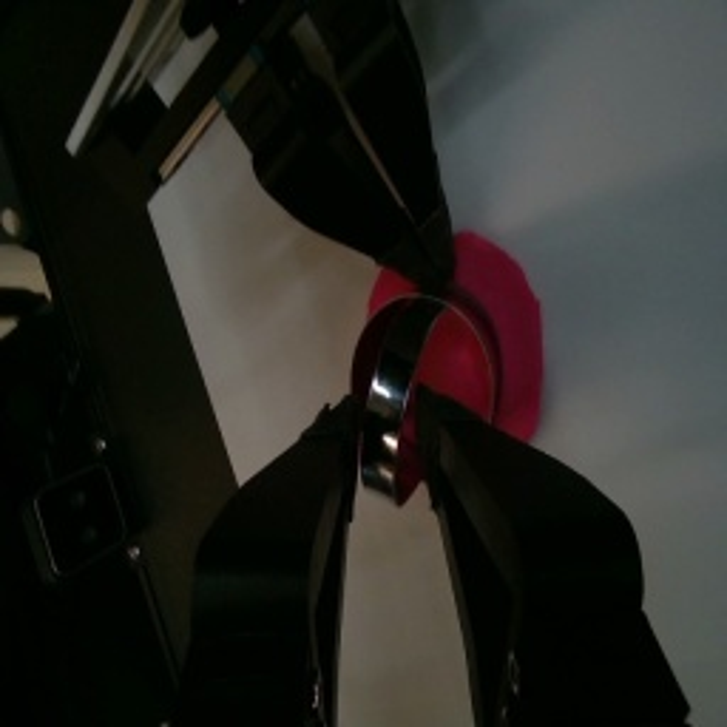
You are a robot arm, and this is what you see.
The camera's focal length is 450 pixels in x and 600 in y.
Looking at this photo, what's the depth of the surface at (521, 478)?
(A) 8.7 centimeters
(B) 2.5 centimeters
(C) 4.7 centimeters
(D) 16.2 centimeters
(A) 8.7 centimeters
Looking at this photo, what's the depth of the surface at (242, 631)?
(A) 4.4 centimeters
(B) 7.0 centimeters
(B) 7.0 centimeters
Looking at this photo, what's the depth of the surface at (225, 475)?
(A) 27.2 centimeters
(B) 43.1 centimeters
(A) 27.2 centimeters
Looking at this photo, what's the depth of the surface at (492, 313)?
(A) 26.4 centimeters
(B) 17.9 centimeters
(B) 17.9 centimeters
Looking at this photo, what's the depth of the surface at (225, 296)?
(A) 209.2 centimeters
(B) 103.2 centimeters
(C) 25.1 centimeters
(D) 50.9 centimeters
(C) 25.1 centimeters
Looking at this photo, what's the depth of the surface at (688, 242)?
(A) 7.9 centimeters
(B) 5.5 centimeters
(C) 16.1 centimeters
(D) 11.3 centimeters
(C) 16.1 centimeters
